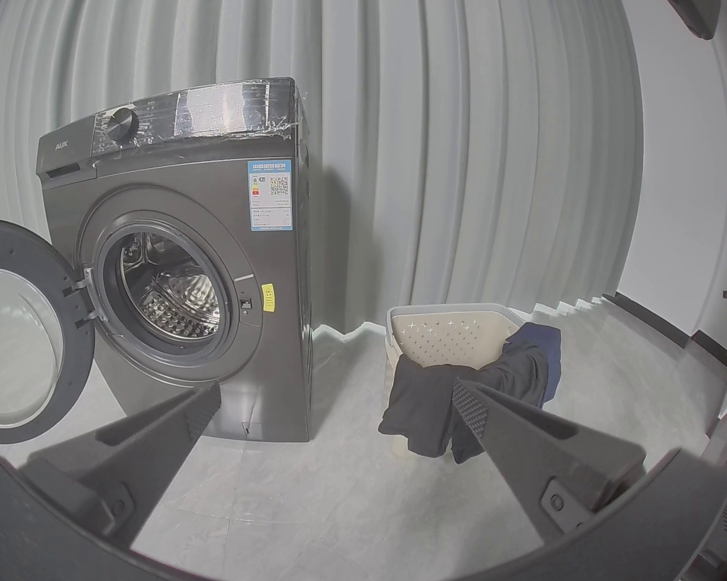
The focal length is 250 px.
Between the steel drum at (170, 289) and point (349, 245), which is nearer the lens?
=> The steel drum at (170, 289).
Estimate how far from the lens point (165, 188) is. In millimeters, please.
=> ~309 millimeters.
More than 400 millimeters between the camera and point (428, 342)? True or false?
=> True.
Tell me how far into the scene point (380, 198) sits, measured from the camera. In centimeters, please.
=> ~95.6 centimeters.
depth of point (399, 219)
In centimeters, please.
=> ~96.2 centimeters.
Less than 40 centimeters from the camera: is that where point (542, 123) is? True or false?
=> False.
